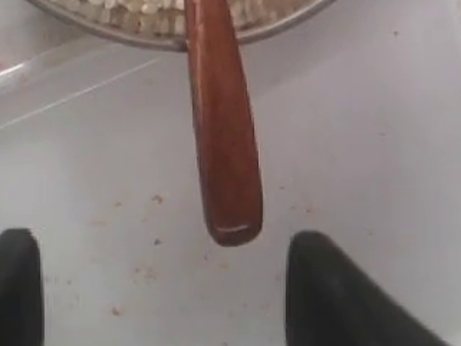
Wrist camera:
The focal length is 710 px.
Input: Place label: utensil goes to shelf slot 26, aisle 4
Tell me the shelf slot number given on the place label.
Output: The label gives shelf slot 26.
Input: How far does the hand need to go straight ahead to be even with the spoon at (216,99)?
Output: 2.6 inches
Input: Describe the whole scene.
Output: At the top, a round container with a metallic rim holds small pale pieces that look like grains, and a glossy reddish-brown handle reaches out over its edge. Below it is a light grey surface with small brownish crumbs scattered on it. Two dark, blurry gripper fingers come in from the lower corners.
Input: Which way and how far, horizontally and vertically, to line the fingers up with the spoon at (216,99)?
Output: Right: 0.5 inches; up: 0.6 inches
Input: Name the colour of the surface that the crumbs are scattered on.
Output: Light grey
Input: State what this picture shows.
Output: A reddish-brown handle extends from a round, metal-rimmed container of pale grains, above a light surface dotted with crumbs.
